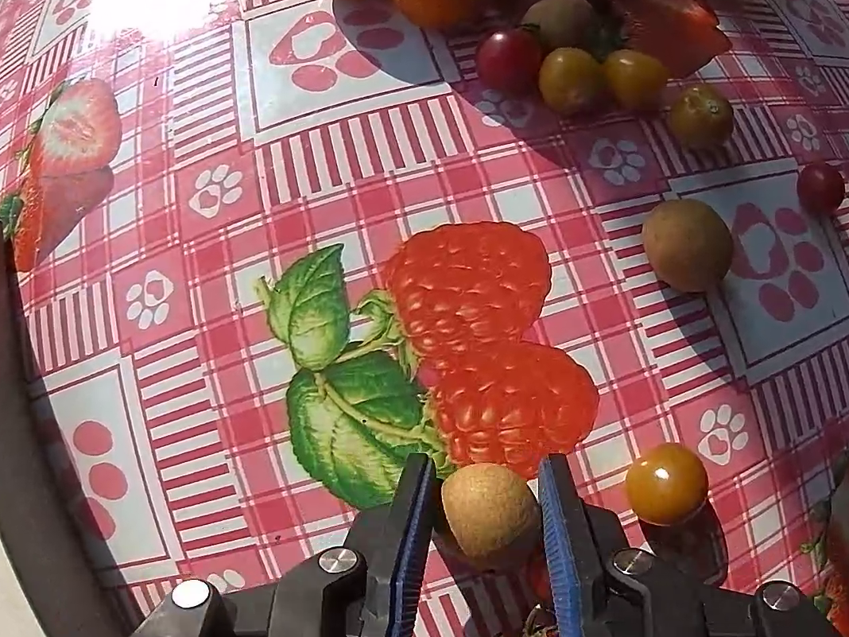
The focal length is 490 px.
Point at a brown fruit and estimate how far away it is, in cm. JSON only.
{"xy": [490, 510], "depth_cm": 10.2}
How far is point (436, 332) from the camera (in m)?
0.132
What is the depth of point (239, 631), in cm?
6.1
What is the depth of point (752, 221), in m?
0.149
